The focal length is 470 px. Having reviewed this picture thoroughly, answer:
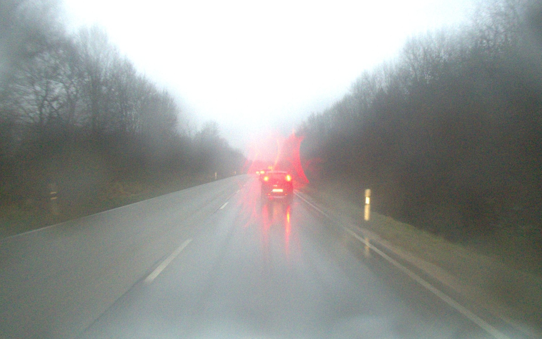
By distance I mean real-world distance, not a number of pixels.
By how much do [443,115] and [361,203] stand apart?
10.5 meters

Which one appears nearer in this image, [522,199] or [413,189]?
[522,199]

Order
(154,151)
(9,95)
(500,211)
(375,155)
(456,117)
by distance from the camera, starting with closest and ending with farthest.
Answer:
(500,211) < (9,95) < (456,117) < (375,155) < (154,151)

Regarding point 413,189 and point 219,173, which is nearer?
point 413,189

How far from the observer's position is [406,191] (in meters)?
21.9

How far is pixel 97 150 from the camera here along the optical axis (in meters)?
30.4

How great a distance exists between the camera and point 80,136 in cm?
2665

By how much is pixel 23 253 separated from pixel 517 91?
18.0m

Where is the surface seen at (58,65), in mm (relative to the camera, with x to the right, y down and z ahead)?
(-13703, -6365, 30490)

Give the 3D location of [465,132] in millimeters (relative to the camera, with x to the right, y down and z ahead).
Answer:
(7593, -1372, 18398)

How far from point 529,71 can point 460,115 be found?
2.92 m

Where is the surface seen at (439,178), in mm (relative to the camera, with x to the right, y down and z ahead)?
(6981, 374, 19495)

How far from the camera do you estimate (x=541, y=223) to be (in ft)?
44.7

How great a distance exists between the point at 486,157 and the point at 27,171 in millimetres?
19252

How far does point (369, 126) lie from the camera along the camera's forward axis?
30.0 meters

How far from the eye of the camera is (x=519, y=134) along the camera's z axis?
16.0 metres

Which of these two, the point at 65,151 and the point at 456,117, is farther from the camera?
the point at 65,151

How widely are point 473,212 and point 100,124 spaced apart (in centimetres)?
2222

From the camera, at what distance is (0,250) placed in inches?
345

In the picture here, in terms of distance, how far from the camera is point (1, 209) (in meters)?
15.5

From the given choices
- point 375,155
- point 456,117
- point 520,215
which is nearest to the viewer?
point 520,215

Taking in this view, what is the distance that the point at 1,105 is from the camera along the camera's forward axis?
1886cm

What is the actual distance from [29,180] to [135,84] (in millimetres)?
21478
